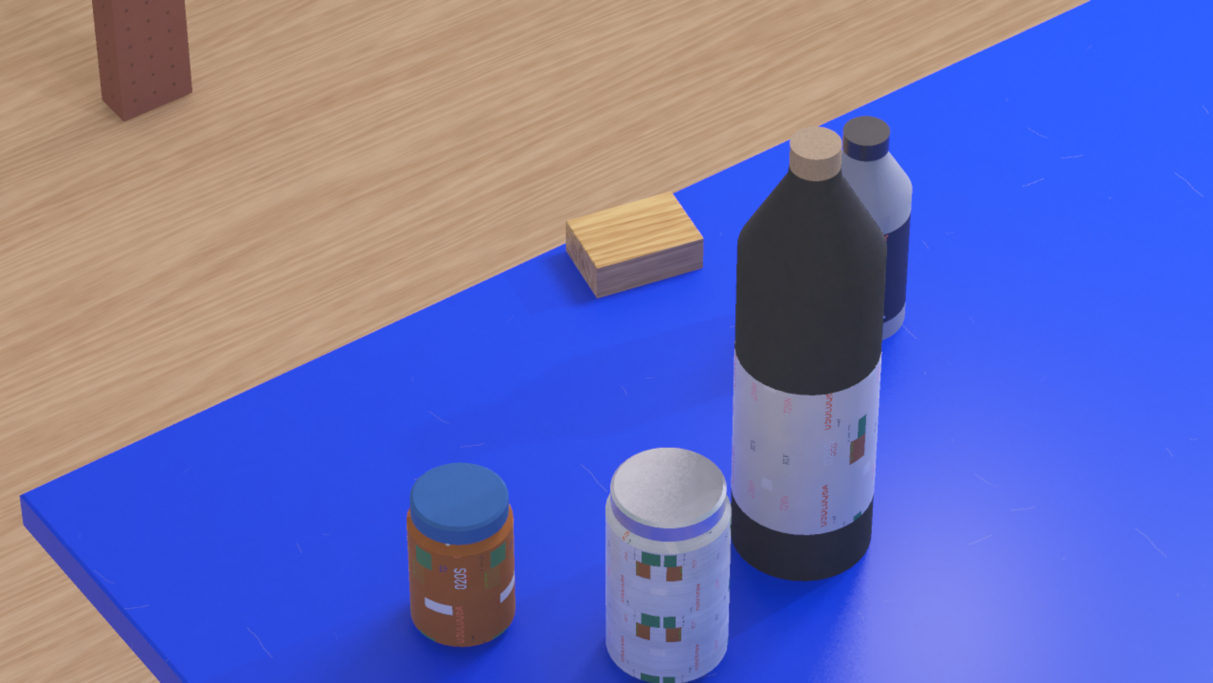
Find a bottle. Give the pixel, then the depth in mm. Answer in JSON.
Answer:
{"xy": [806, 370], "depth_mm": 2517}

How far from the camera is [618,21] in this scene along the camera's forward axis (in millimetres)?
4129

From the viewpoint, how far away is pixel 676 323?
2.81 metres

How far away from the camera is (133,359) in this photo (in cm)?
376.9

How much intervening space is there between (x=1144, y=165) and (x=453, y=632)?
2.133 ft

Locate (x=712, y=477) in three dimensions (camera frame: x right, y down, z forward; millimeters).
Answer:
(62, 79, 2507)

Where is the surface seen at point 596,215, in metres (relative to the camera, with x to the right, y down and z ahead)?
(-0.007, -0.083, 2.850)

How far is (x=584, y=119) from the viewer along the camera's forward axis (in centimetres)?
401.8

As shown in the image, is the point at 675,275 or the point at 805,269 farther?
the point at 675,275

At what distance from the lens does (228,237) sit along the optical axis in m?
3.89

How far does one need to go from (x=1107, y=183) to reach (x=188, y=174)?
127.2 centimetres

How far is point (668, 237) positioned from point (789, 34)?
130.6 cm

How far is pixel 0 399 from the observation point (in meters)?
3.73

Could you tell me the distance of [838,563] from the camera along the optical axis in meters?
2.63

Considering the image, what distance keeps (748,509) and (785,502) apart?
0.03 metres

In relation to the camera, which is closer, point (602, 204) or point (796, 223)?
point (796, 223)

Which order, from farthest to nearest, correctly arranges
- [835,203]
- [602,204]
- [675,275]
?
[602,204] → [675,275] → [835,203]

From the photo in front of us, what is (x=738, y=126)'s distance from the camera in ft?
13.15
